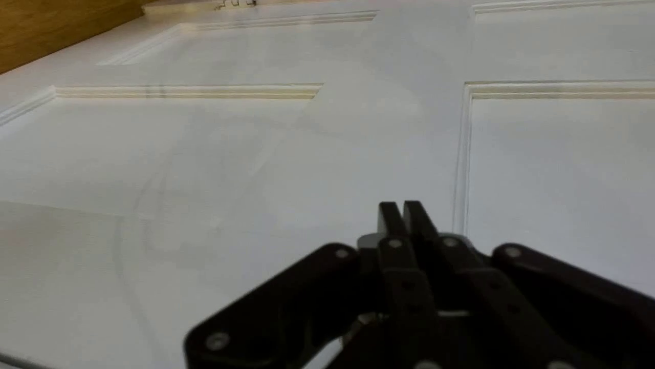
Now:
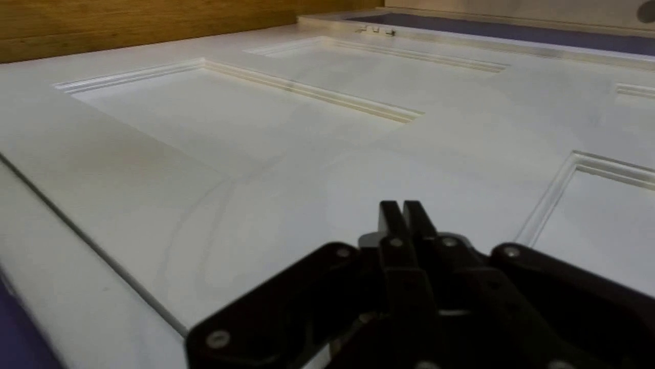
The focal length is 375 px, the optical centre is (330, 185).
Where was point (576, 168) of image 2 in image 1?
[472, 97]
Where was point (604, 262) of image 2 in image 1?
[526, 179]
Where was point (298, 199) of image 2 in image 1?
[241, 220]
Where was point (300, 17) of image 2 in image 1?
[145, 7]
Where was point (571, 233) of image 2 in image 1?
[493, 162]
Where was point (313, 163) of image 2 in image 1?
[237, 173]
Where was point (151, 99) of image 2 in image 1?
[9, 156]
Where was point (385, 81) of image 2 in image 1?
[269, 59]
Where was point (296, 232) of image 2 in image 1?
[256, 258]
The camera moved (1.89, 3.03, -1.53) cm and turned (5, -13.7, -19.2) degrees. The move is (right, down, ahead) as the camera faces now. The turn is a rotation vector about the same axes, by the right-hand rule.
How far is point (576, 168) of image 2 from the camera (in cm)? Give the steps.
Same point in image 1: (472, 97)
Lens distortion: small
Without the rotation = (472, 97) rotated by (-5, 13.7, 19.2) degrees = (603, 195)
Disparity in x = 603 − 576 = 27 px
Pixels from centre = 603 − 330 = 273 px
Depth = (focal length × move right − pixels from centre × move ahead) / disparity = (375 × 1.89 − 273 × (-1.53)) / 27 = (708.75 − (-417.69)) / 27 = 1126.44 / 27 = 41.7 cm
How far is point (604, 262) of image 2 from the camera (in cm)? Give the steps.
Same point in image 1: (526, 179)
Lens distortion: small
Without the rotation = (526, 179) rotated by (-5, 13.7, 19.2) degrees = (643, 307)
Disparity in y = 307 − 262 = 45 px
Pixels from centre = 307 − 185 = 122 px
Depth = (focal length × move down − pixels from centre × move ahead) / disparity = (375 × 3.03 − 122 × (-1.53)) / 45 = (1136.25 − (-186.66)) / 45 = 1322.91 / 45 = 29.4 cm
